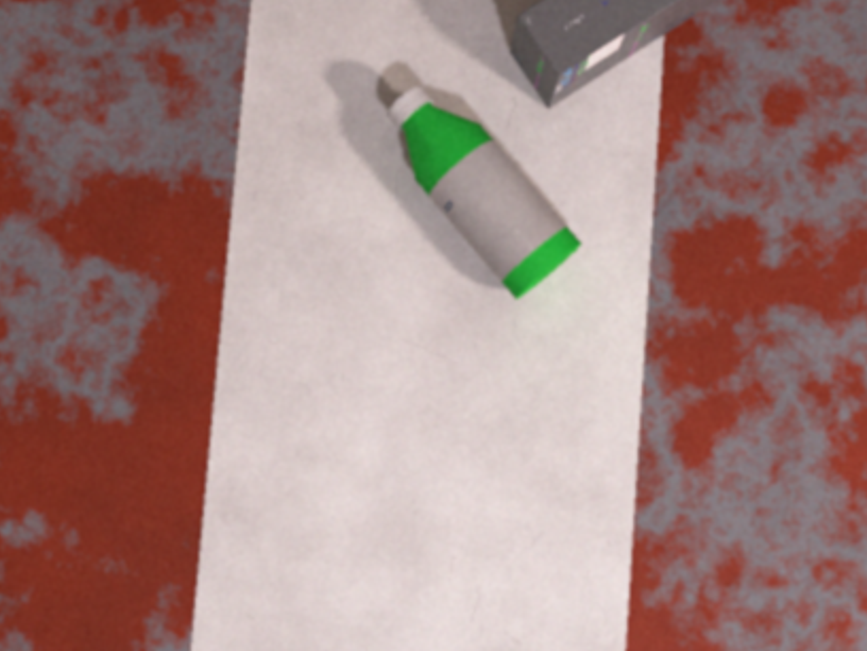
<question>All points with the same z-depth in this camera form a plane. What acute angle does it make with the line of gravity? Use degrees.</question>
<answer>83 deg.</answer>
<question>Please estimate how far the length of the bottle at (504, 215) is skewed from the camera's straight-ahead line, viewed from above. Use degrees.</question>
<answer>44 deg.</answer>
